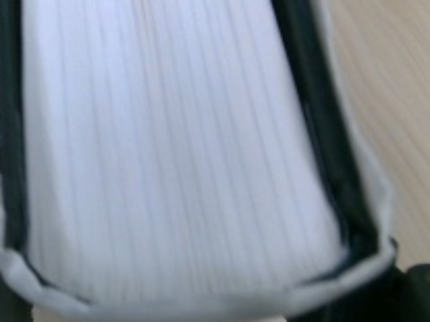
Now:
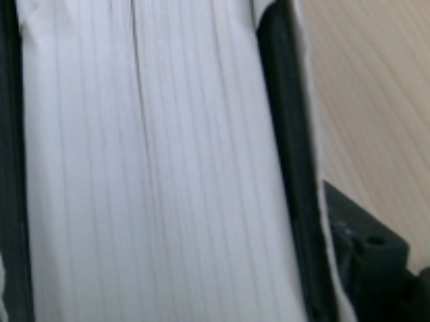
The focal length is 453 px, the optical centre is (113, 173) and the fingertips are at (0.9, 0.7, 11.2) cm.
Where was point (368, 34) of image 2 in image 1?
[393, 109]
